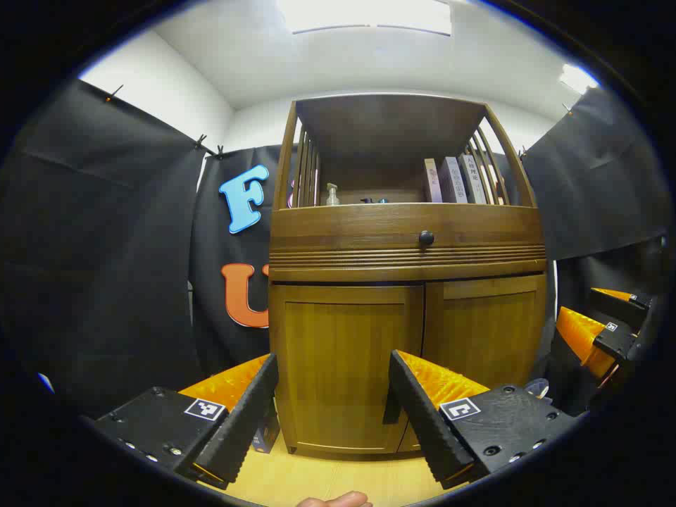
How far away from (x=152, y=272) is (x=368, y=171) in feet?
3.00

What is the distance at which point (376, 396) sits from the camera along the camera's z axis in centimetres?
33.3

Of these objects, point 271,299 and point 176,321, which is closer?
point 271,299

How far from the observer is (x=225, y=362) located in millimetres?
760

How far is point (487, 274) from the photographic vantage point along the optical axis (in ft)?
1.06

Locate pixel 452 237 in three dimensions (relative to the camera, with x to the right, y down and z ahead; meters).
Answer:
(0.196, -0.031, 0.351)

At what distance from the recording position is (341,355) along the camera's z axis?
1.147ft

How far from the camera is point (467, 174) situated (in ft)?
1.87

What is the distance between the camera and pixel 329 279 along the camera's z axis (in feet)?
1.19

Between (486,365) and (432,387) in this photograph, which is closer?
(432,387)

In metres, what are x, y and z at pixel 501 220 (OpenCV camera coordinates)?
(0.308, -0.073, 0.342)

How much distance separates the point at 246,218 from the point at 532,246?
0.94m

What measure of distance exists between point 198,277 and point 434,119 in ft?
3.50

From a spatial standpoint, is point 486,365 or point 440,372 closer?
point 440,372

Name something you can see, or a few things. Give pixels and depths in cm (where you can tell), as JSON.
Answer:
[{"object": "shoe cabinet", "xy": [409, 282], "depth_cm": 35.2}, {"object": "drawer knob", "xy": [426, 238], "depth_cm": 34.0}, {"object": "books", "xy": [455, 180], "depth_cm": 56.3}, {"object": "square black-and-white markers", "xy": [205, 408]}]

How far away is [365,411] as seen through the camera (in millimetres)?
331

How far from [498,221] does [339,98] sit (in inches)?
21.21

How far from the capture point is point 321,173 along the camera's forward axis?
80.8 centimetres
